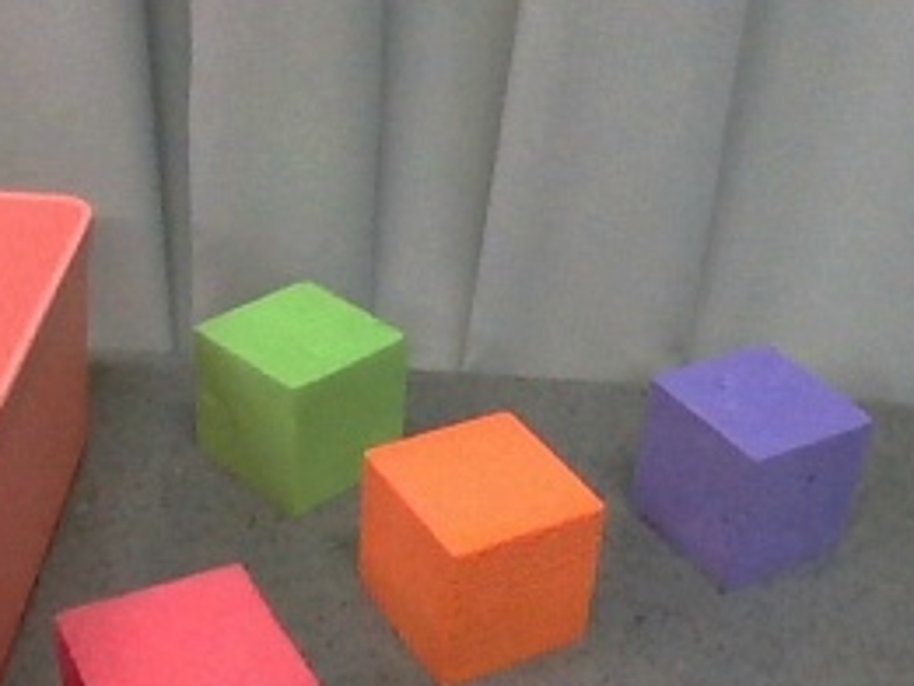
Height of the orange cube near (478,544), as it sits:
62 millimetres
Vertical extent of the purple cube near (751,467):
65 millimetres
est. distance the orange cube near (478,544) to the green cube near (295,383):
111 millimetres
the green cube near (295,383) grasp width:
82 millimetres
